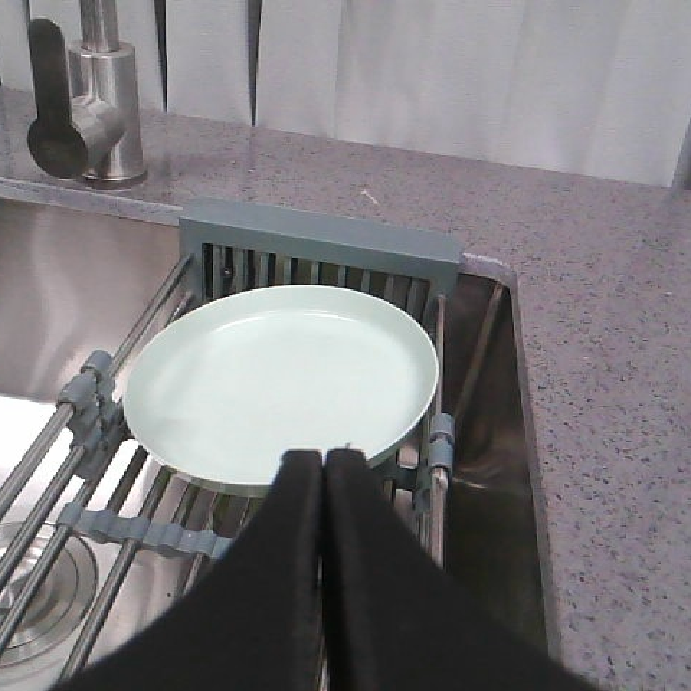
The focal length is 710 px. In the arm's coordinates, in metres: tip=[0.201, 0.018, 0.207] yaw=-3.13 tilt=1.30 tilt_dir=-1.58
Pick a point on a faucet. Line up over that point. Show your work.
Faucet: at (85, 133)
Where the gripper would land: below the image
Gap right in the image ~ -0.142 m
Gap up in the image ~ 0.359 m
Image right, in the arm's axes = (cos(yaw), sin(yaw)) = (cos(-3.13), sin(-3.13)) = (-1.000, -0.012)
Image up, in the arm's axes = (-sin(yaw), cos(yaw)) = (0.012, -1.000)
Move = gap right * image right + gap up * image up = -0.142 * (-1.000, -0.012) + 0.359 * (0.012, -1.000) = (0.146, -0.357) m
Goal = tip + move = (0.201, 0.018) + (0.146, -0.357) = (0.347, -0.339) m
Distance to move = sqrt(0.146**2 + (-0.357)**2) = 0.386 m
Already lined up (within 0.02 m)? 0.386 >= 0.02, so no
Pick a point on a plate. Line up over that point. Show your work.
Plate: at (264, 373)
Where the gripper would land: below the image
Gap right in the image ~ -0.017 m
Gap up in the image ~ 0.258 m
Image right, in the arm's axes = (cos(yaw), sin(yaw)) = (cos(-3.13), sin(-3.13)) = (-1.000, -0.012)
Image up, in the arm's axes = (-sin(yaw), cos(yaw)) = (0.012, -1.000)
Move = gap right * image right + gap up * image up = -0.017 * (-1.000, -0.012) + 0.258 * (0.012, -1.000) = (0.020, -0.258) m
Goal = tip + move = (0.201, 0.018) + (0.020, -0.258) = (0.221, -0.240) m
Distance to move = sqrt(0.020**2 + (-0.258)**2) = 0.259 m
Already lined up (within 0.02 m)? 0.259 >= 0.02, so no
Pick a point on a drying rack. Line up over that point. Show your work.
Drying rack: at (238, 245)
Where the gripper would land: below the image
Gap right in the image ~ -0.042 m
Gap up in the image ~ 0.348 m
Image right, in the arm's axes = (cos(yaw), sin(yaw)) = (cos(-3.13), sin(-3.13)) = (-1.000, -0.012)
Image up, in the arm's axes = (-sin(yaw), cos(yaw)) = (0.012, -1.000)
Move = gap right * image right + gap up * image up = -0.042 * (-1.000, -0.012) + 0.348 * (0.012, -1.000) = (0.046, -0.347) m
Goal = tip + move = (0.201, 0.018) + (0.046, -0.347) = (0.247, -0.329) m
Distance to move = sqrt(0.046**2 + (-0.347)**2) = 0.350 m
Already lined up (within 0.02 m)? 0.350 >= 0.02, so no
